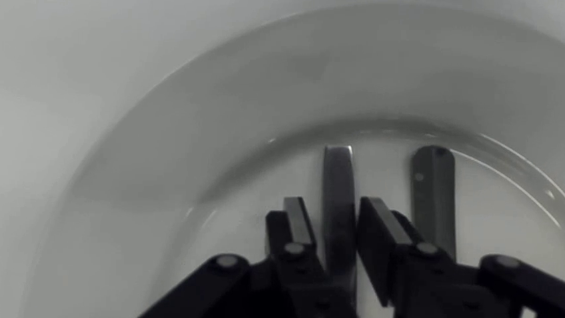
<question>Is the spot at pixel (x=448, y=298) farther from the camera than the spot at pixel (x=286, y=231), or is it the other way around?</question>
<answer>the spot at pixel (x=286, y=231)</answer>
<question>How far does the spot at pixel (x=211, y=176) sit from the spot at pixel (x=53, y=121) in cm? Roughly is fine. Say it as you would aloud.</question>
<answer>seven centimetres</answer>
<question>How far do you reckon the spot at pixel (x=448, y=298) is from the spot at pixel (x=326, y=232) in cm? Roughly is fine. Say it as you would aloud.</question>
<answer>seven centimetres</answer>
